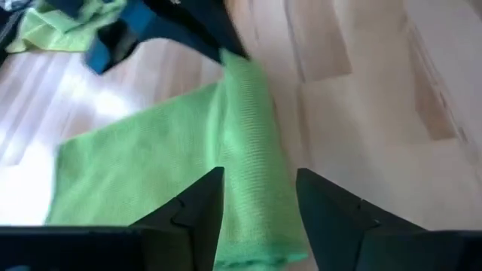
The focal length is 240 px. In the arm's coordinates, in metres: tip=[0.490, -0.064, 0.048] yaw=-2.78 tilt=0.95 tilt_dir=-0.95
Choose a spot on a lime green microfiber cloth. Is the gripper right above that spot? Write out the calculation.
Lime green microfiber cloth: pixel (50, 31)
Where the gripper would land: (280, 200)
Error right in the image: about -0.321 m
Error up in the image: about 0.286 m
Image right, in the arm's axes = (cos(yaw), sin(yaw)) = (cos(-2.78), sin(-2.78)) = (-0.935, -0.354)
Image up, in the arm's axes = (-sin(yaw), cos(yaw)) = (0.354, -0.935)
Move = error right * image right + error up * image up = -0.321 * (-0.935, -0.354) + 0.286 * (0.354, -0.935) = (0.401, -0.154) m
New position = tip + move = (0.490, -0.064) + (0.401, -0.154) = (0.891, -0.218) m
Length of the move = sqrt(0.401^2 + (-0.154)^2) = 0.430 m
Lined up (within 0.02 m)? 0.430 >= 0.02, so no
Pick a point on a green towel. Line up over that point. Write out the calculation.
Green towel: pixel (129, 164)
Where the gripper would land: (280, 200)
Error right in the image: about -0.123 m
Error up in the image: about 0.044 m
Image right, in the arm's axes = (cos(yaw), sin(yaw)) = (cos(-2.78), sin(-2.78)) = (-0.935, -0.354)
Image up, in the arm's axes = (-sin(yaw), cos(yaw)) = (0.354, -0.935)
Move = error right * image right + error up * image up = -0.123 * (-0.935, -0.354) + 0.044 * (0.354, -0.935) = (0.131, 0.002) m
New position = tip + move = (0.490, -0.064) + (0.131, 0.002) = (0.621, -0.062) m
Length of the move = sqrt(0.131^2 + 0.002^2) = 0.131 m
Lined up to begin with (within 0.02 m)? 0.131 >= 0.02, so no
